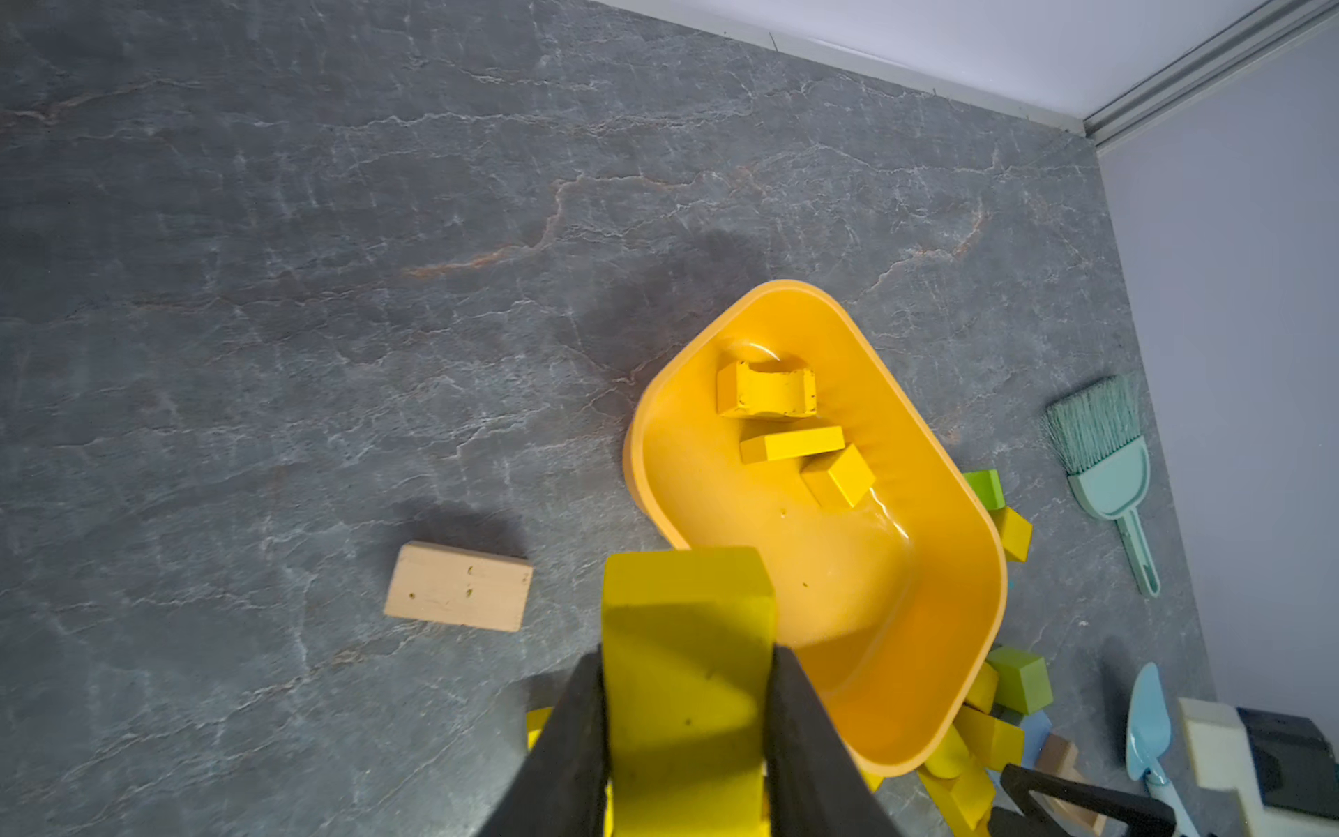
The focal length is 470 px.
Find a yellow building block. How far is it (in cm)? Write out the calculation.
Location: (687, 637)
Edges: (604, 692), (766, 692)
Apparent span = 766 − 604 = 162 px
Real span ≈ 2.9 cm
Depth = focal length × real span / apparent span = 470 × 2.9 / 162 = 8.4 cm
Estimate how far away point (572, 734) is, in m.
0.071
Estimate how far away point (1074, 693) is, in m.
0.393
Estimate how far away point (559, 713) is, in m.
0.075
